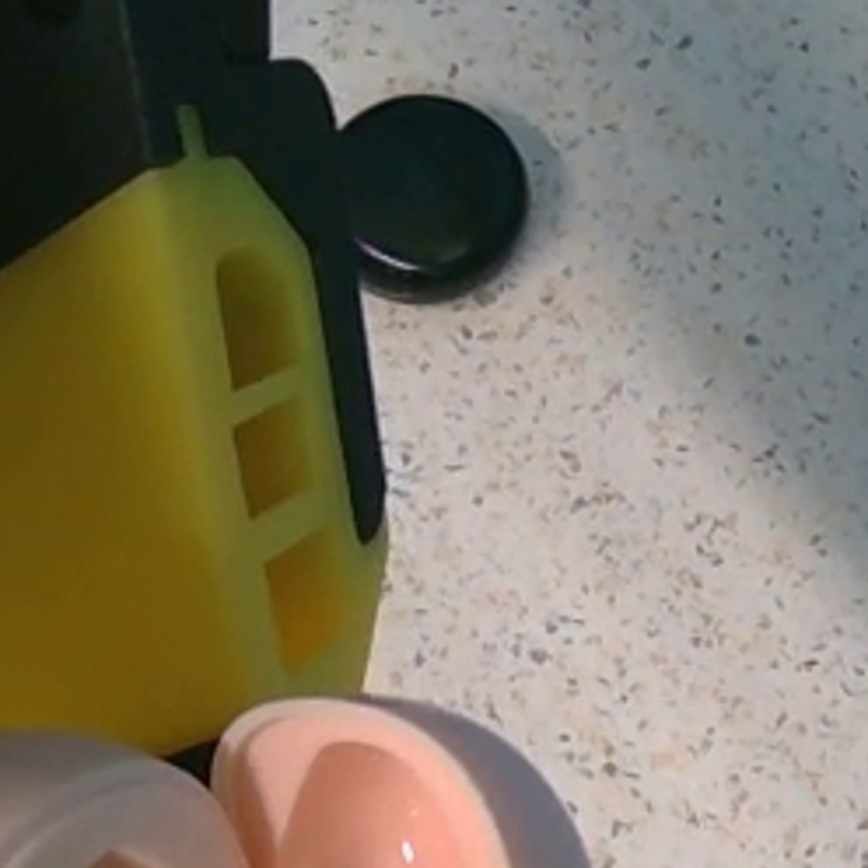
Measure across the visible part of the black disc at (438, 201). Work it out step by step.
Physical span ≈ 4.6 cm
Opposite edges: (424, 97), (452, 294)
Span in pixels = √((452 − 424)² + (294 − 97)²) = 199 px
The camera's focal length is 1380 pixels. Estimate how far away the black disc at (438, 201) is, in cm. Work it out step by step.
Depth = focal length × physical span / span in pixels = 1380 × 4.6 / 199 = 31.9 cm
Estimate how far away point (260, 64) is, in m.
0.10
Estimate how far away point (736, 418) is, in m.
0.32
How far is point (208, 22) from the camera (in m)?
0.10
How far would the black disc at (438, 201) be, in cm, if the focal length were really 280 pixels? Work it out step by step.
Depth = focal length × physical span / span in pixels = 280 × 4.6 / 199 = 6.5 cm
